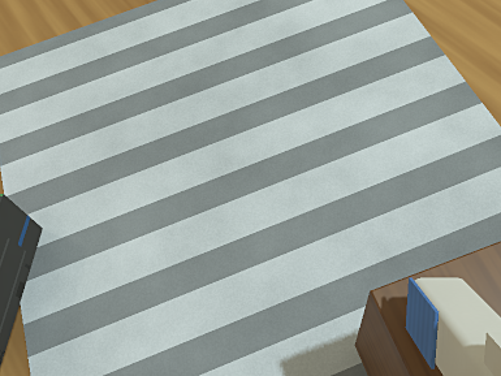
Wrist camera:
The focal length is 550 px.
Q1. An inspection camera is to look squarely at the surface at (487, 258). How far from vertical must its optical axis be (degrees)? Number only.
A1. 0

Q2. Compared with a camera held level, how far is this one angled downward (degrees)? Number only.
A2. 63

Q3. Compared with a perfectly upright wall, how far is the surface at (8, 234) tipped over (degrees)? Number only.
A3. 0

